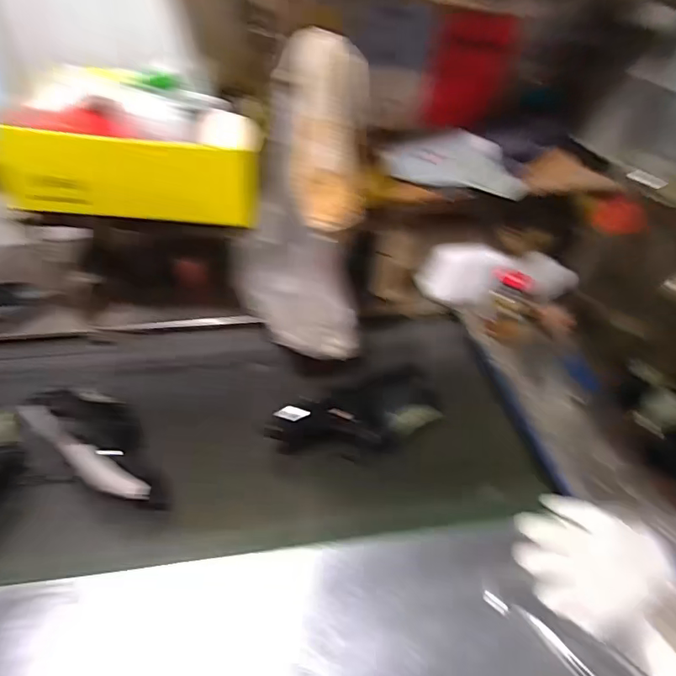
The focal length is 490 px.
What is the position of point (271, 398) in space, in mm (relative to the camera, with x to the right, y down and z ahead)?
(-110, 101, 815)

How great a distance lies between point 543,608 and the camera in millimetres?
565

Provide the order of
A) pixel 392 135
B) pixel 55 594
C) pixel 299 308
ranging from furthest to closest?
pixel 392 135 > pixel 299 308 > pixel 55 594

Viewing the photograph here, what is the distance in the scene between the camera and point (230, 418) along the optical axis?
777mm

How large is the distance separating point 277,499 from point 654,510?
0.542 m

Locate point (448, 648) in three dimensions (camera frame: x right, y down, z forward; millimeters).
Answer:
(119, 336, 532)

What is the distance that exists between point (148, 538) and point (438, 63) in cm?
92.8

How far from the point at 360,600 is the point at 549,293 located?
715 millimetres

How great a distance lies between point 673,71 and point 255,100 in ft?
2.082

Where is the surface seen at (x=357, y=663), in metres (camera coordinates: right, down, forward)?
(0.021, 0.344, 0.521)

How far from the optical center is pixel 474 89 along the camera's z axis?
0.954 metres

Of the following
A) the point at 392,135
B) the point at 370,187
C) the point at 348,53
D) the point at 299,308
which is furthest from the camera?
the point at 392,135

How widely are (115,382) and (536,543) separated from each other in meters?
0.672

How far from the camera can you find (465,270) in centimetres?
92.2

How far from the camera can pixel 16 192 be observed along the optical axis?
0.665m

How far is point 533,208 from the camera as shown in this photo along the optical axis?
3.297ft

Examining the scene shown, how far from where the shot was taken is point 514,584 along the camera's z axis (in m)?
0.590

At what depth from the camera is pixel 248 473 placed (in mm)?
780

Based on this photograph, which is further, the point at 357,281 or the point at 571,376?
the point at 357,281

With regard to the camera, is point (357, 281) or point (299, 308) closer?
point (299, 308)

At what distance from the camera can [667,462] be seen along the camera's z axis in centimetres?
83.5

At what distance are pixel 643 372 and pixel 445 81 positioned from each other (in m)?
0.648

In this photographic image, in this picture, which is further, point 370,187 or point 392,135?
point 392,135
